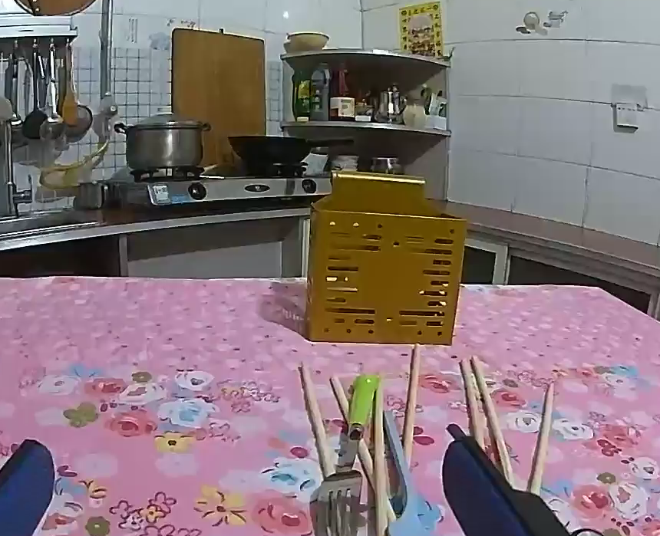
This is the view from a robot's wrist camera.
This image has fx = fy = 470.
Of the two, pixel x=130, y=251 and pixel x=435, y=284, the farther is pixel x=130, y=251.
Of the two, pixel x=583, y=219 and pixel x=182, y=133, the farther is pixel x=583, y=219.
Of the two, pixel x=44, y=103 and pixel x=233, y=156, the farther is pixel x=233, y=156.
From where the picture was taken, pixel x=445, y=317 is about 0.48m away.
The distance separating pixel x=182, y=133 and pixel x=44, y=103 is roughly 0.50m.
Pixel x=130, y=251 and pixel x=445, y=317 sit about 0.95m from each other.
